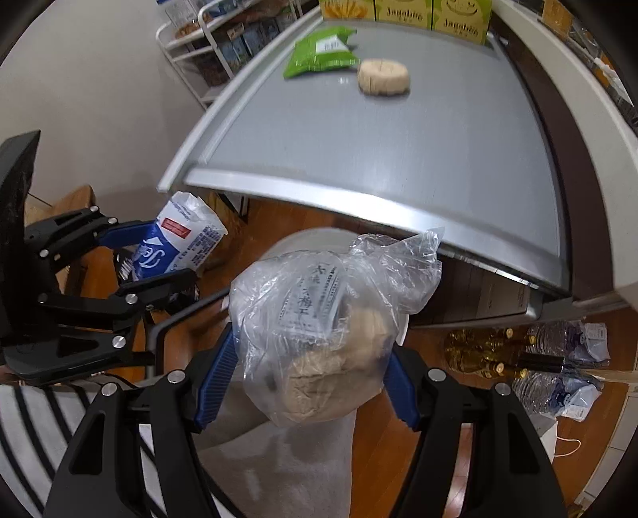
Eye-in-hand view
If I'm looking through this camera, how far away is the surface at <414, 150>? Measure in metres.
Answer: Approx. 0.174 metres.
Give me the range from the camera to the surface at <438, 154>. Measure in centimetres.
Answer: Approx. 16.8 centimetres.
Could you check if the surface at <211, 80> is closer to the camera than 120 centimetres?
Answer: Yes.
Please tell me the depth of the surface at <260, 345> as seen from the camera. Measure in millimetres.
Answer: Approx. 96 millimetres.
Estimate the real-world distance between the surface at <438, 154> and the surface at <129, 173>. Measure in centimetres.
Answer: Approx. 73.4 centimetres.
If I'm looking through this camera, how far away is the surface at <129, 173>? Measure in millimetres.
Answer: Approx. 528 millimetres.
